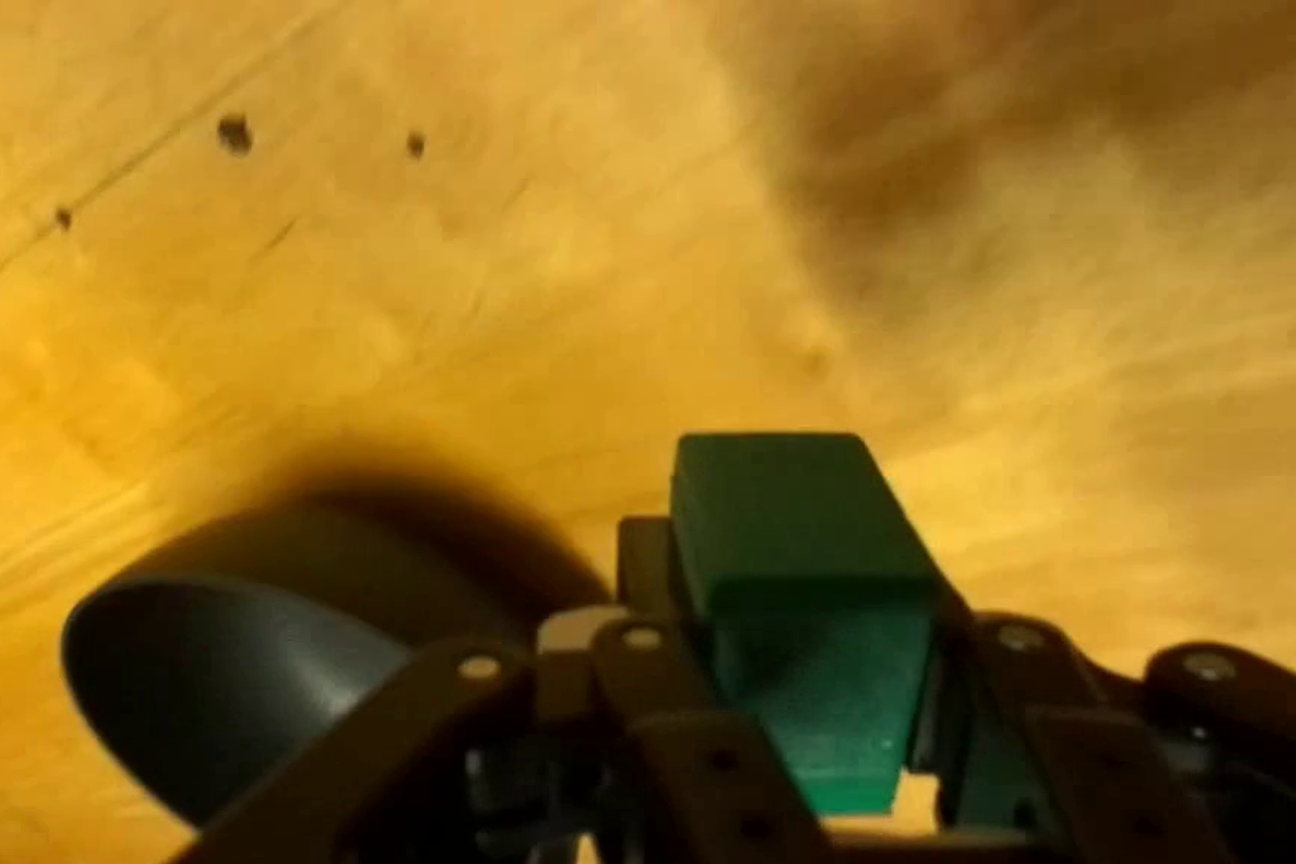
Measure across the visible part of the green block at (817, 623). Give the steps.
Real span ~ 2.8 cm
Opposite edges: (706, 623), (933, 623)
Apparent span = 933 - 706 = 227 px
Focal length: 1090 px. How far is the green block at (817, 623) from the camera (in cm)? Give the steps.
Distance from the camera = focal length * real span / apparent span = 1090 * 2.8 / 227 = 13.4 cm
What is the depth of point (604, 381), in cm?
29.4
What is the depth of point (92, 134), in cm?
29.7
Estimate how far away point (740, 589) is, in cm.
13.3
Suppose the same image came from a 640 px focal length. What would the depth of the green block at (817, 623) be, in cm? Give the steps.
Distance from the camera = focal length * real span / apparent span = 640 * 2.8 / 227 = 7.9 cm
